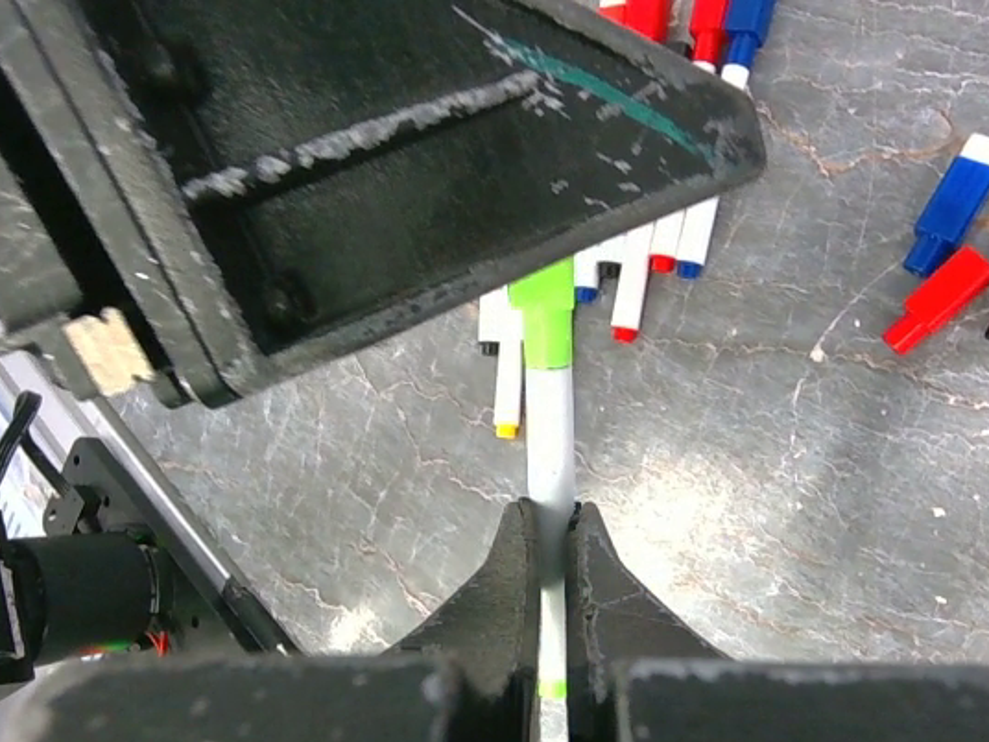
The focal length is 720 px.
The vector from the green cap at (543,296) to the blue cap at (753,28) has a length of 16 cm.
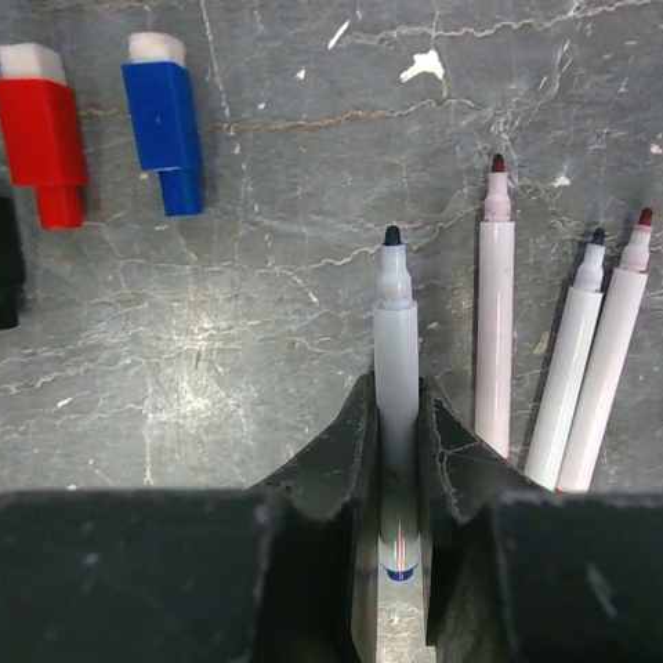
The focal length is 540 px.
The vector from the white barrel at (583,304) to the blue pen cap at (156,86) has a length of 12 cm.
